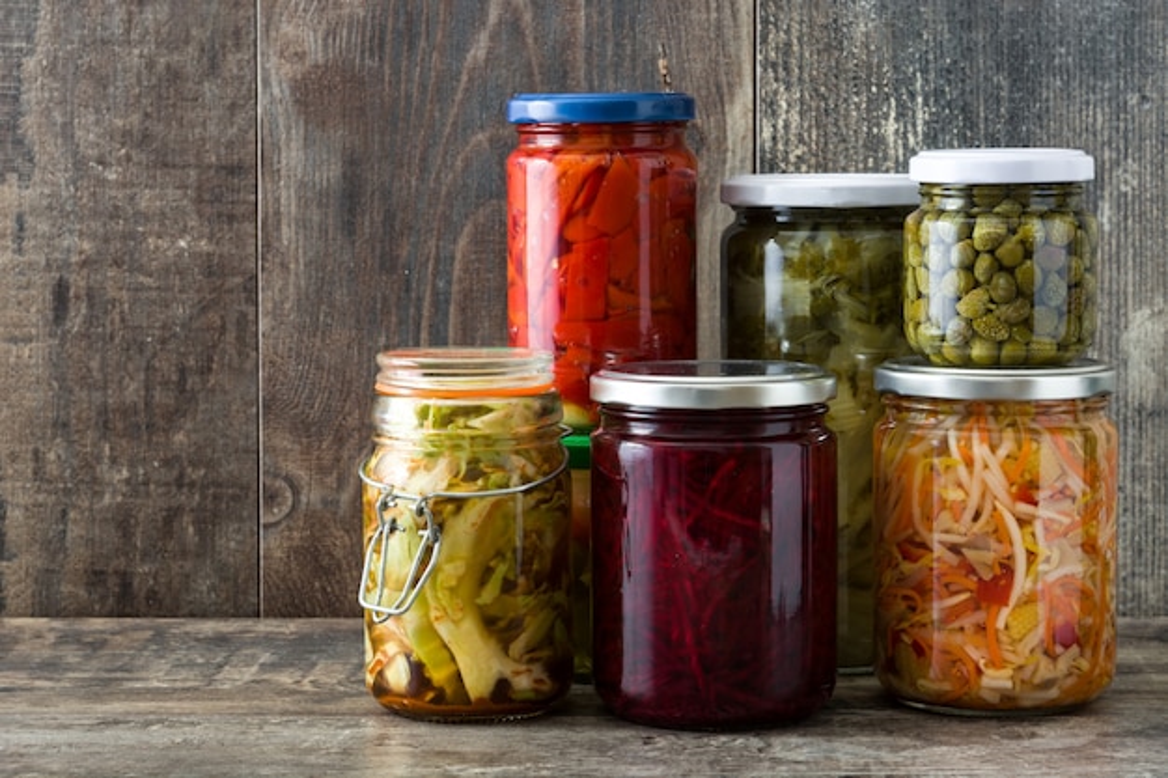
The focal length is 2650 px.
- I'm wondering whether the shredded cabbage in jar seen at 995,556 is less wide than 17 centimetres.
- Yes.
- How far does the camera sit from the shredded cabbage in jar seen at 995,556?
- 85.3 centimetres.
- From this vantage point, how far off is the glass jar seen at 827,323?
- 90.7 centimetres.
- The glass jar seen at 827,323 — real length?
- 17.1 centimetres.
